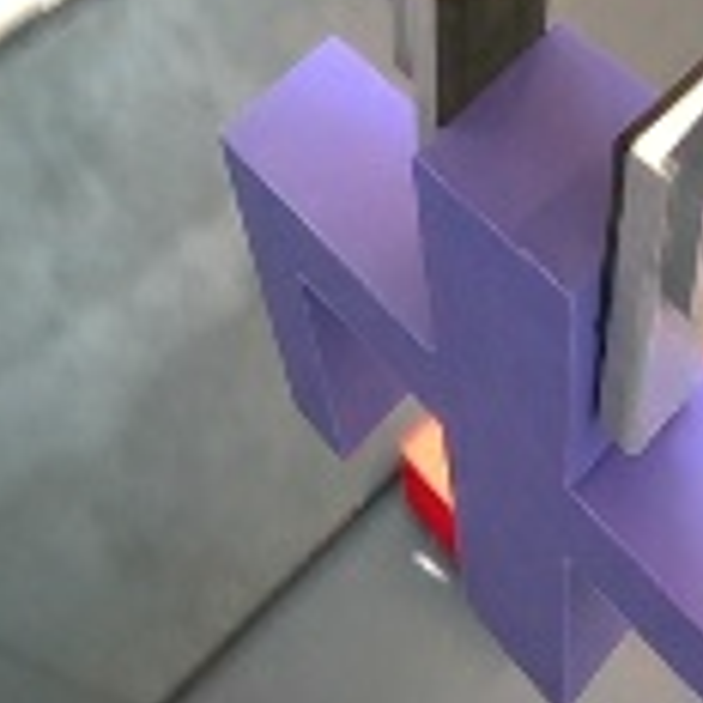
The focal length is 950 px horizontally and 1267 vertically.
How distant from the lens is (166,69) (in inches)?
17.10

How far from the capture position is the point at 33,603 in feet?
1.30

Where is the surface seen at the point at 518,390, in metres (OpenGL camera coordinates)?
(0.028, -0.005, -0.158)

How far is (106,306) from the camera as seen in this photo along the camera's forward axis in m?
0.42

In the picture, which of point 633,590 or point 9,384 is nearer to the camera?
point 633,590

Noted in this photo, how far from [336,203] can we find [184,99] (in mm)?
247

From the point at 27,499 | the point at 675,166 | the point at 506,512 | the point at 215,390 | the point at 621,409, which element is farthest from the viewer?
the point at 215,390

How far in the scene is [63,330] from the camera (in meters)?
0.41

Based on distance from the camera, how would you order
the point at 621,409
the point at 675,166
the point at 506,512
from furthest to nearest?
the point at 506,512 > the point at 621,409 > the point at 675,166

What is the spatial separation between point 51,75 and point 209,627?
0.600 ft

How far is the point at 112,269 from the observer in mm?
420

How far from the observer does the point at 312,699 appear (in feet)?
1.34

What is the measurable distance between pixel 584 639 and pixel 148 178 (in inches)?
11.10

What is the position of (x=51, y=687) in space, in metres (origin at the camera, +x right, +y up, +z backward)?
(-0.117, -0.100, -0.386)

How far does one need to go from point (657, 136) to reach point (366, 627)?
323mm

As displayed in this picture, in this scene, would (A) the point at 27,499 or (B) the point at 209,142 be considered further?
(B) the point at 209,142

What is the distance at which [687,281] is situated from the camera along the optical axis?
0.397 feet

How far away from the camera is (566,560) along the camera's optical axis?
176mm

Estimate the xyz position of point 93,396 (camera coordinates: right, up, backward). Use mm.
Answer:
(-105, -15, -412)

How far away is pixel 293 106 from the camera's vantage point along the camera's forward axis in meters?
0.22

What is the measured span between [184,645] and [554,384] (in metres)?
0.30

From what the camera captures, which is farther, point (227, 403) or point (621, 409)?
point (227, 403)

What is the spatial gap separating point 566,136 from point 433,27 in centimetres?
2.4
